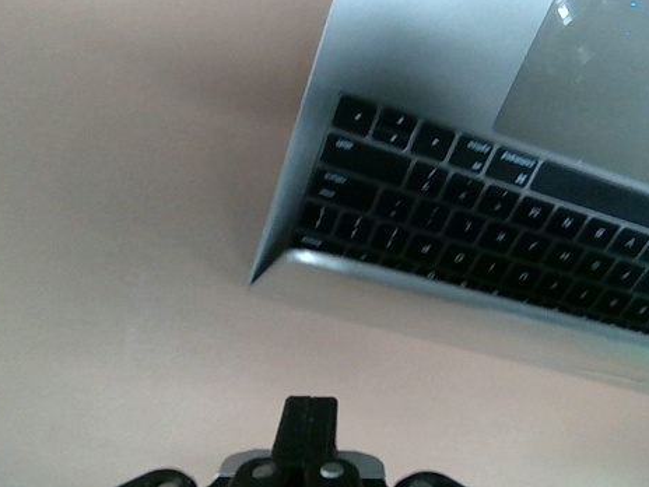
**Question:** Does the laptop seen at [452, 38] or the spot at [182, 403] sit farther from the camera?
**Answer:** The spot at [182, 403] is further away.

